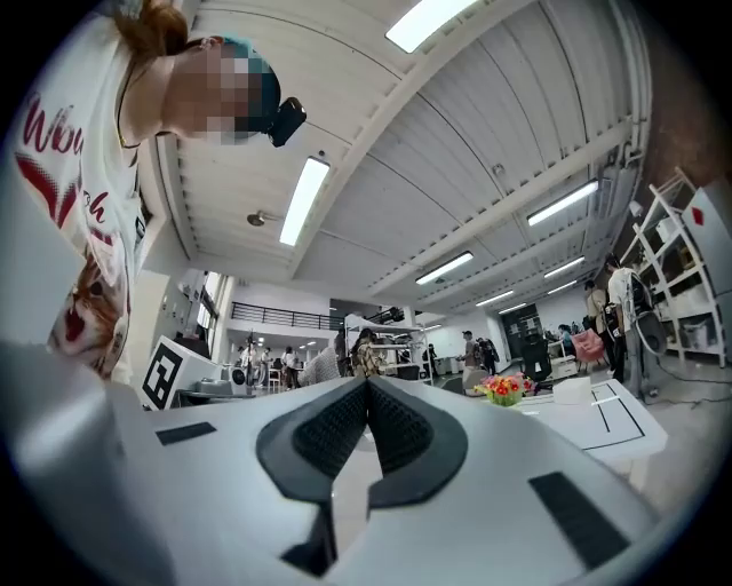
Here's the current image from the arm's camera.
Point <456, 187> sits 1.86 m from the camera.
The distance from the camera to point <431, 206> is 2.17 m.
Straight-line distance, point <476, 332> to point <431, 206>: 4.34 m.
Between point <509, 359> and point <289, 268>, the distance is 7.24 m.
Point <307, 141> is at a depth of 1.30 m.
